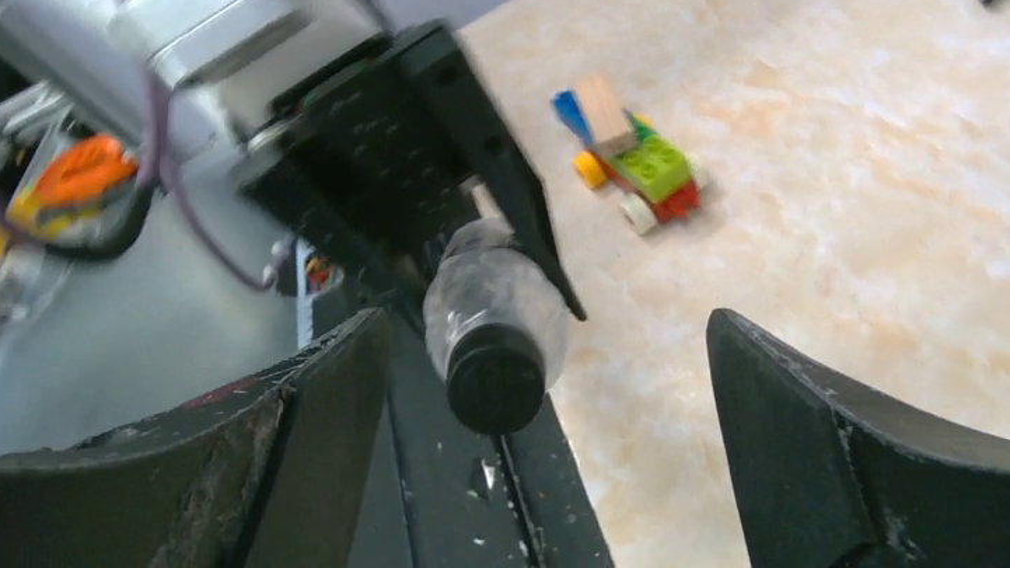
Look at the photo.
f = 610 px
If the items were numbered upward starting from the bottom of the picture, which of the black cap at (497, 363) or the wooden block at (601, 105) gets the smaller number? The black cap.
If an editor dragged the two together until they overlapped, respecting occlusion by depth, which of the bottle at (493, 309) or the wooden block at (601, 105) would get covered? The wooden block.
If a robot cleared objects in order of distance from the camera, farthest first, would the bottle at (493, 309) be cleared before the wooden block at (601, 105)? No.
